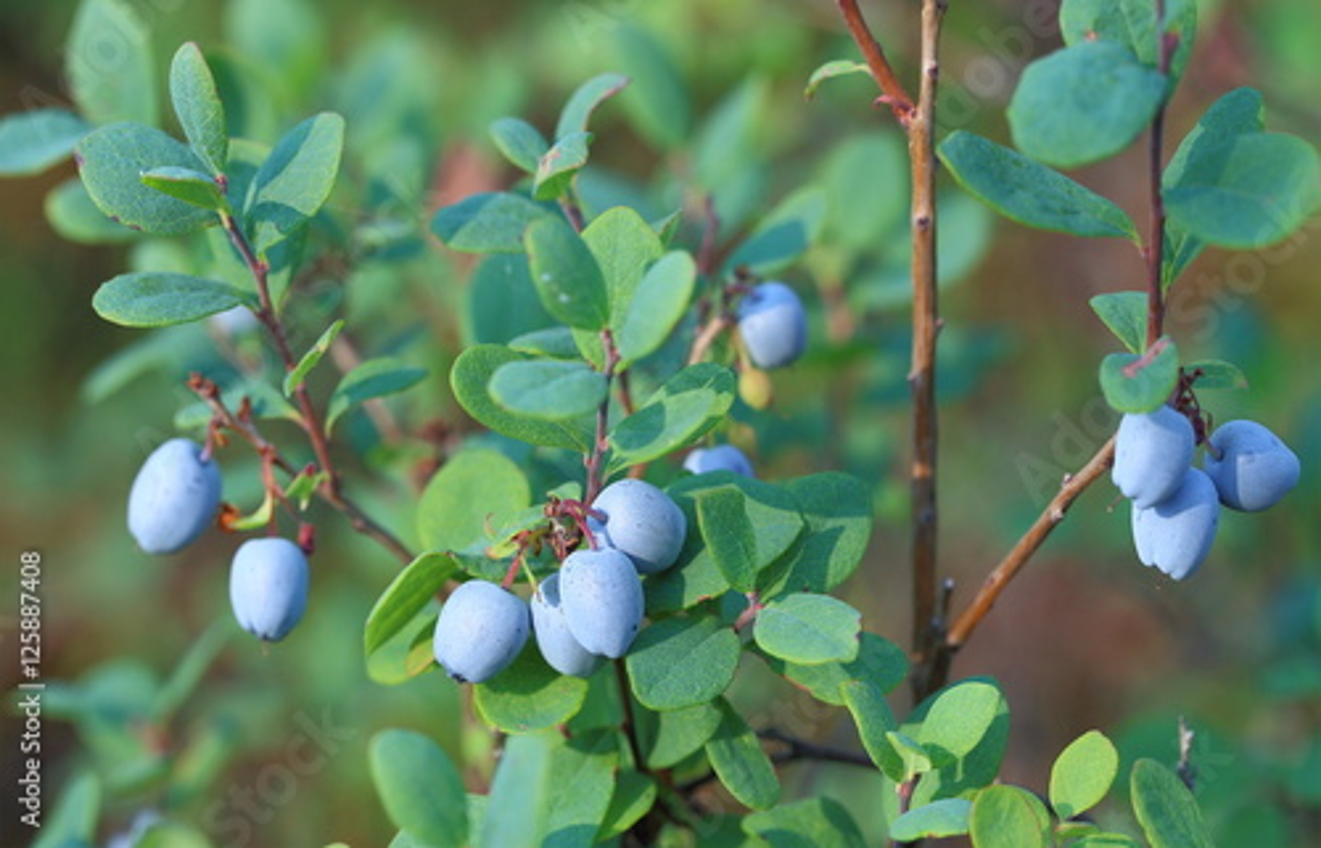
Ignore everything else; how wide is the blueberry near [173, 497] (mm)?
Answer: 9 mm.
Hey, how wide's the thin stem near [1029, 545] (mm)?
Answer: 2 mm.
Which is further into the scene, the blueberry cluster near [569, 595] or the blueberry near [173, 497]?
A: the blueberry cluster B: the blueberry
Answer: B
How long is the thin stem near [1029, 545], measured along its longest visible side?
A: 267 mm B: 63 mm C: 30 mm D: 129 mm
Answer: C
